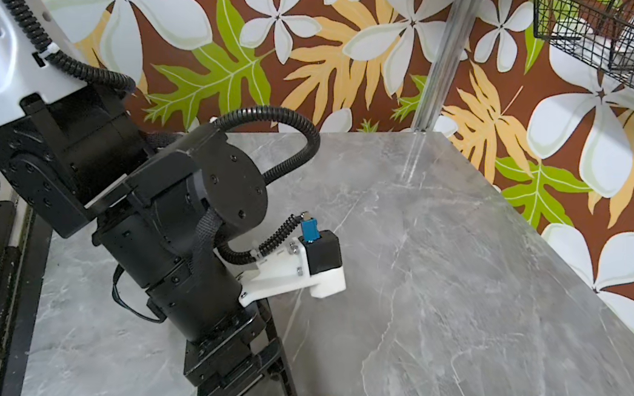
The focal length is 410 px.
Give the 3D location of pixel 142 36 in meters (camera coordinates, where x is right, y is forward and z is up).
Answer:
(-0.267, 0.644, 0.232)

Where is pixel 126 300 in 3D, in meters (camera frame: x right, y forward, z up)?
(-0.204, 0.445, -0.104)

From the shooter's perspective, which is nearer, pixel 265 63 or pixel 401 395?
pixel 401 395

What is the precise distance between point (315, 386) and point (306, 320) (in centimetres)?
7.4

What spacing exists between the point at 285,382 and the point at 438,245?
0.365 metres

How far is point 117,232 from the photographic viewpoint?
273mm

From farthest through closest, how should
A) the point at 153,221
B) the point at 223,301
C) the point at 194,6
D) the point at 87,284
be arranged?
1. the point at 194,6
2. the point at 87,284
3. the point at 223,301
4. the point at 153,221

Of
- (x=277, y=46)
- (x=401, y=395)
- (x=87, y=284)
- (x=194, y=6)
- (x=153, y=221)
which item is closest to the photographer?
(x=153, y=221)

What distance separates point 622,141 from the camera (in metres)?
0.559

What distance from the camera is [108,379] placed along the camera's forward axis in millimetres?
379

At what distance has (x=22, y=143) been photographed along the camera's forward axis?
255 millimetres

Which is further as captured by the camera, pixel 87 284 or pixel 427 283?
pixel 427 283

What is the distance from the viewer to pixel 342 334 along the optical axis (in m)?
0.456

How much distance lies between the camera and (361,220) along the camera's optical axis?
61.6 centimetres

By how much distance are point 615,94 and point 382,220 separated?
368 millimetres

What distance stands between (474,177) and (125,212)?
2.178ft

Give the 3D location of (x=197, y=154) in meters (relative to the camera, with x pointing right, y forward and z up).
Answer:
(-0.073, 0.254, 0.024)

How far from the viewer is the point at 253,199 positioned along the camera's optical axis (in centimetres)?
28.2

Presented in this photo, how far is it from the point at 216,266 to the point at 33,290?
26.6cm

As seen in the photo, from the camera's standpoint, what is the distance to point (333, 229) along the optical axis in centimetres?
59.2

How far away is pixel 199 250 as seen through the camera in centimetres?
27.2

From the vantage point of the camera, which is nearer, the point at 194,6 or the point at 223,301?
the point at 223,301

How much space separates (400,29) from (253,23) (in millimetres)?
289
